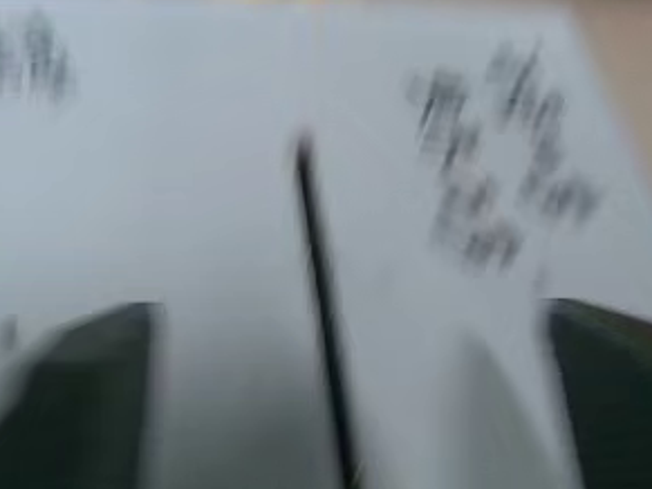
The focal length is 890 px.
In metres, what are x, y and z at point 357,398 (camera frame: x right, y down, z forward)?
(0.004, 0.021, 0.118)

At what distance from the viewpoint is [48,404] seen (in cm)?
8.4

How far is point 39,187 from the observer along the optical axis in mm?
131

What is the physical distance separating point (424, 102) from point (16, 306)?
0.077 m

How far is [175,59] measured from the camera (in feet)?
0.494

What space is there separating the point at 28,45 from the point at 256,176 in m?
0.046

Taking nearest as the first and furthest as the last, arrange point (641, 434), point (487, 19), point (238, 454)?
1. point (641, 434)
2. point (238, 454)
3. point (487, 19)

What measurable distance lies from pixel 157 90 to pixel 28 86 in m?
0.021

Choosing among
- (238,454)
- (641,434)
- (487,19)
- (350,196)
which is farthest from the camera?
(487,19)

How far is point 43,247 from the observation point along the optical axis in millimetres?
124

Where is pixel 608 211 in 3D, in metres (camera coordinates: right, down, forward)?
(0.046, -0.005, 0.149)

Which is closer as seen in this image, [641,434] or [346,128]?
[641,434]

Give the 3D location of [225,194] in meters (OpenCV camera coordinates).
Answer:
(-0.016, -0.008, 0.136)

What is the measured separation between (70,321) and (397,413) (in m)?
0.045

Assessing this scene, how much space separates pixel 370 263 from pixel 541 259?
0.090 ft

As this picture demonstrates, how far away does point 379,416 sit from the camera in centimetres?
11.7

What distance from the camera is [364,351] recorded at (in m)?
0.123

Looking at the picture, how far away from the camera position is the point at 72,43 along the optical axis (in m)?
0.149

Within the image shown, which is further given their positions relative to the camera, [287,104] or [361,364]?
[287,104]

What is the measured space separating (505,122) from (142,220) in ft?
0.215

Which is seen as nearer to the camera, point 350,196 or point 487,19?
point 350,196

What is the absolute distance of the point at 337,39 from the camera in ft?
0.523

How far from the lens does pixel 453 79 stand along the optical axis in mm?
159
